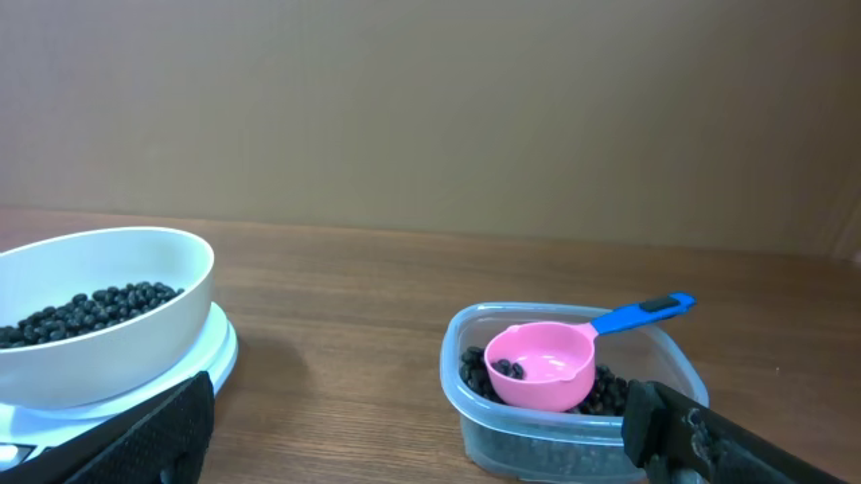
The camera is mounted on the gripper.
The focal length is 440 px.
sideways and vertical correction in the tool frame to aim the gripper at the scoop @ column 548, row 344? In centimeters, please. Right by 8.9 centimeters, then down by 13.3 centimeters
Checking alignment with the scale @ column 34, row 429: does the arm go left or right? Left
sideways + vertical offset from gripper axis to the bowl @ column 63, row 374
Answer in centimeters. Left by 20.9 centimeters, then down by 10.2 centimeters
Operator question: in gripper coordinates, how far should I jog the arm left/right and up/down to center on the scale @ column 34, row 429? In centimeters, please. Left by 25.1 centimeters, then down by 15.4 centimeters
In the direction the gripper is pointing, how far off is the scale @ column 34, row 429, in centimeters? 12.8 centimeters
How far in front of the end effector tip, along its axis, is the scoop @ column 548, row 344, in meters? 0.191 meters
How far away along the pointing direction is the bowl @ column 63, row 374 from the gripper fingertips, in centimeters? 12.1 centimeters
